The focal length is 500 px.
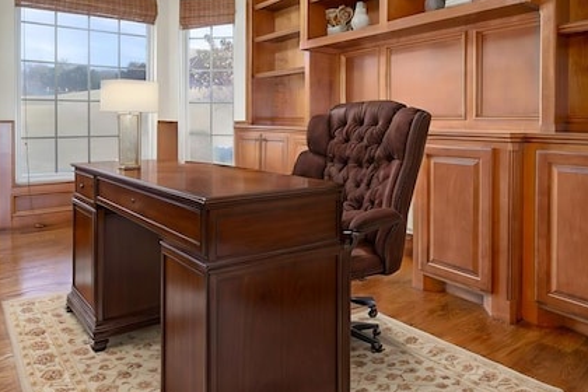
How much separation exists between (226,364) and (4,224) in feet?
13.4

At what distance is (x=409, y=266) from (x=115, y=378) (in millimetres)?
2182

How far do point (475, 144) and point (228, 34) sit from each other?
3.38 metres

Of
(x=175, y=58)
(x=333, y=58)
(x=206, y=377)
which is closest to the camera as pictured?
(x=206, y=377)

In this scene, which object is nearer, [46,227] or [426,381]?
[426,381]

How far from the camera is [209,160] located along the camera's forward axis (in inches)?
212

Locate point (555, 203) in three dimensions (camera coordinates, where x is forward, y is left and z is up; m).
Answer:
(2.38, -1.23, -0.03)

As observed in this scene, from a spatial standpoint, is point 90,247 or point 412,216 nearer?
point 90,247

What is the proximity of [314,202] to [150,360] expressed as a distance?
3.79 feet

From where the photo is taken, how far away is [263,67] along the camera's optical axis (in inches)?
191

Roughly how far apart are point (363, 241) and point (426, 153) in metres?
0.97

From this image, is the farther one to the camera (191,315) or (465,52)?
(465,52)

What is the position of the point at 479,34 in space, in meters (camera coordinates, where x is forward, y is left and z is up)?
(3.05, -1.14, 1.00)

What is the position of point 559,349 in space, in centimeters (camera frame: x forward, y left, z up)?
(230, -118, -68)

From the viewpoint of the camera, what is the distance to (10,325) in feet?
8.05

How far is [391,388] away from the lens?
6.36 ft

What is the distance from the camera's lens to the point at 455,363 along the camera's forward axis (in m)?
2.14

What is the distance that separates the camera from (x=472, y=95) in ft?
10.4

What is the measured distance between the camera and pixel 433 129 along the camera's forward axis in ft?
10.2

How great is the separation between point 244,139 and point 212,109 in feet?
2.91

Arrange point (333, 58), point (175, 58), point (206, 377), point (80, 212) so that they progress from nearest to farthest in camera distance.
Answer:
point (206, 377) < point (80, 212) < point (333, 58) < point (175, 58)

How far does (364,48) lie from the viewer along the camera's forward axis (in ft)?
12.6

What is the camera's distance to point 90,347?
7.33 feet
